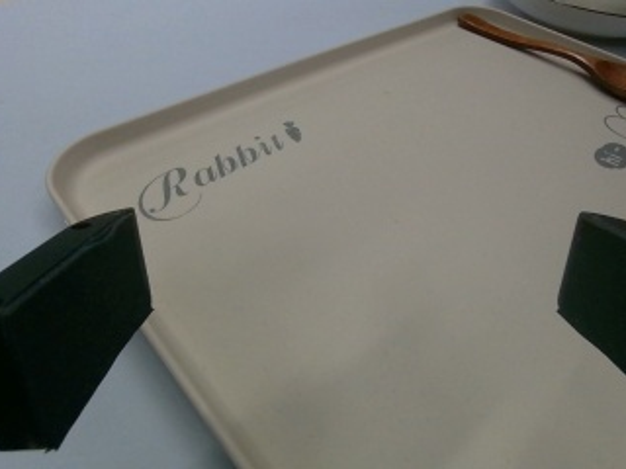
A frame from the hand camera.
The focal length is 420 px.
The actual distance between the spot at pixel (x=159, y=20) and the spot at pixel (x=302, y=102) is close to seventeen centimetres.
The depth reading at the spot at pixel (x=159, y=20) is thirty-four centimetres.
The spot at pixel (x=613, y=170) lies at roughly twenty-four centimetres from the camera.
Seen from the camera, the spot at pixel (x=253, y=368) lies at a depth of fifteen centimetres.
